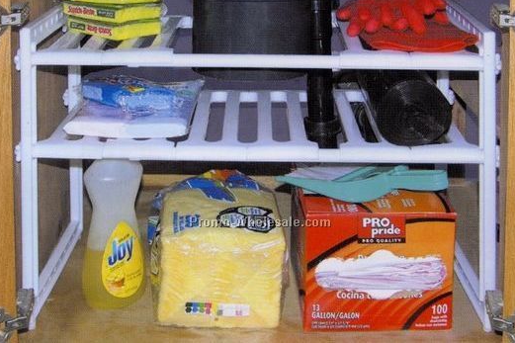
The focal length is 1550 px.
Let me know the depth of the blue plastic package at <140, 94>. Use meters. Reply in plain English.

About 2.15 meters from the camera.

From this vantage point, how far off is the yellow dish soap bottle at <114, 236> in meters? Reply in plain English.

It's 2.13 meters away.

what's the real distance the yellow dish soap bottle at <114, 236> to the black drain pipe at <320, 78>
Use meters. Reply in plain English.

About 0.38 meters.

